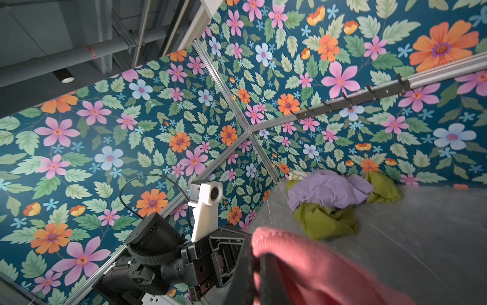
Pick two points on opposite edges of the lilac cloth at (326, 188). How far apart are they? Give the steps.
True size ~ 37.2 cm
Endpoints: (287, 192), (372, 185)
Size in pixels = sqrt((372 - 287)**2 + (192 - 185)**2) = 85 px
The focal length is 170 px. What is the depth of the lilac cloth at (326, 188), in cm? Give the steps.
Depth = focal length * true size / size in pixels = 170 * 37.2 / 85 = 74.4 cm
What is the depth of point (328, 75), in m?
0.61
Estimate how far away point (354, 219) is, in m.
0.66
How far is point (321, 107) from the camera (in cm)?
69.5
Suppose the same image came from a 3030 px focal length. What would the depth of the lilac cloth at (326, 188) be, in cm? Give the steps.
Depth = focal length * true size / size in pixels = 3030 * 37.2 / 85 = 1326.1 cm
